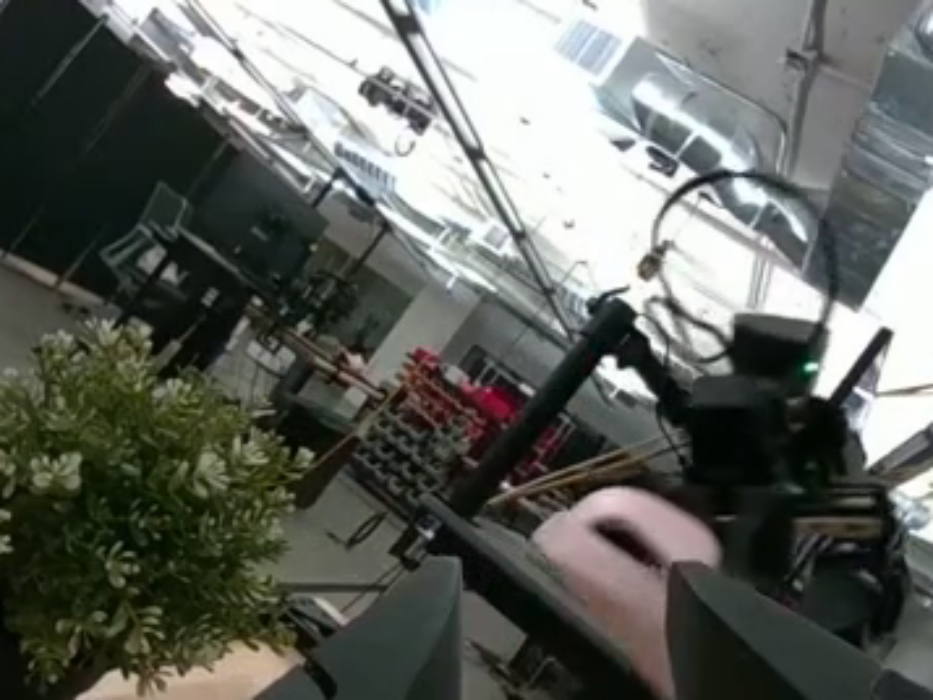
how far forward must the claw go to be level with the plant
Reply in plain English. Looks like 230mm.
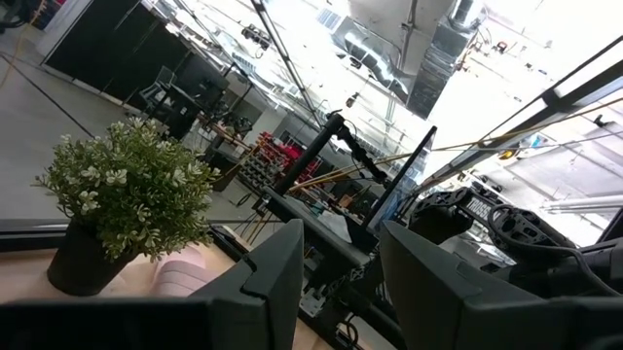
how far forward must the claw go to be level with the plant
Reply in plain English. Looks like 218mm.
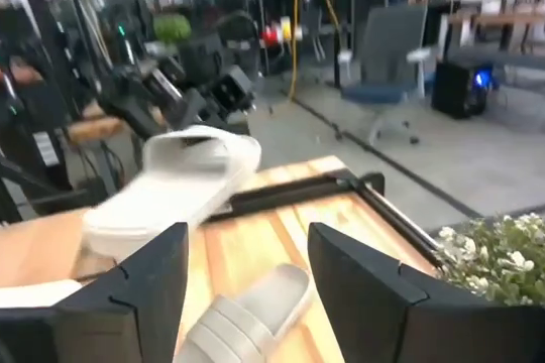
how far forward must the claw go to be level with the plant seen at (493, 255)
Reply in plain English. Looks like 135mm.
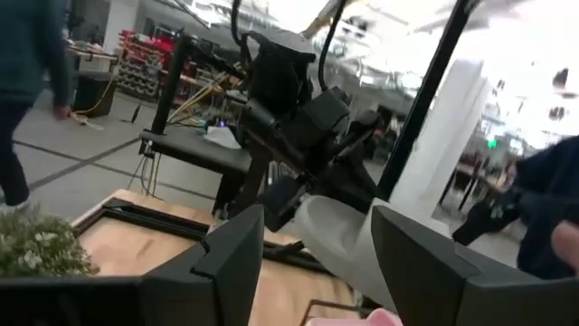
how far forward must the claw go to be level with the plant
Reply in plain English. Looks like 184mm.
